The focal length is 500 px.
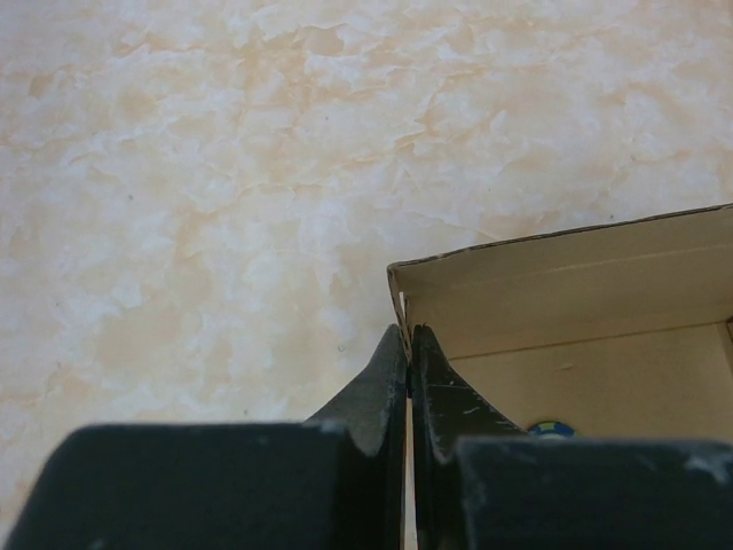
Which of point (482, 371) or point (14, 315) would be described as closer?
point (482, 371)

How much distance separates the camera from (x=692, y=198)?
0.30 meters

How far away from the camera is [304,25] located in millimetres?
365

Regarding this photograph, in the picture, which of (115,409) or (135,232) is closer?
(115,409)

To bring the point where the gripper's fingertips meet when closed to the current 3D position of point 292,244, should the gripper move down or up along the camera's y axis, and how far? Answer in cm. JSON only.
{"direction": "up", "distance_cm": 3.8}

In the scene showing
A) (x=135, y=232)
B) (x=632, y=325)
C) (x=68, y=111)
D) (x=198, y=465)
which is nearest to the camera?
(x=198, y=465)

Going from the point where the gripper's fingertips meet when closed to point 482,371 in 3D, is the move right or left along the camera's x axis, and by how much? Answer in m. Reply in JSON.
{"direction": "right", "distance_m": 0.052}

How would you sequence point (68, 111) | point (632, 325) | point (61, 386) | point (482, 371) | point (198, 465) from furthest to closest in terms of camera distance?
point (68, 111)
point (61, 386)
point (482, 371)
point (632, 325)
point (198, 465)

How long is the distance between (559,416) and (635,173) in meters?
0.17

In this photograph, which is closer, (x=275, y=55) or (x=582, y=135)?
(x=582, y=135)

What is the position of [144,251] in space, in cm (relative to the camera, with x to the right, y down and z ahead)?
(-13.7, -1.5, 32.1)

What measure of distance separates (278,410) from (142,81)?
25.0 centimetres

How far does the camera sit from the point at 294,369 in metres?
0.29

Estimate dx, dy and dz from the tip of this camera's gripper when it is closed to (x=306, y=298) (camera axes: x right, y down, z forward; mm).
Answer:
(-49, -5, 153)

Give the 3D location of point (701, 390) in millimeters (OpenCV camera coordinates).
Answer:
(187, 64, 259)

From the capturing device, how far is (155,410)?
11.41 inches

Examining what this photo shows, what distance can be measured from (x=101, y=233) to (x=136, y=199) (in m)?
0.03

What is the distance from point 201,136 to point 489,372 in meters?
0.24

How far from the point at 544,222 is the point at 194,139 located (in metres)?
0.24

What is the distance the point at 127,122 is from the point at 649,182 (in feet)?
1.16

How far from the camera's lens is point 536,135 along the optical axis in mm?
321

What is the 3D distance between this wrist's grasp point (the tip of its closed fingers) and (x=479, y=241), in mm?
169

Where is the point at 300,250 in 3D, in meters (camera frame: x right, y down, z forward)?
(-0.040, -0.015, 0.311)

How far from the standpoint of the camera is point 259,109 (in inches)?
13.61

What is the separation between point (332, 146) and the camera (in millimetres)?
332

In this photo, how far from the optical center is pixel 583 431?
0.26 m

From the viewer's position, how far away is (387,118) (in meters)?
0.34
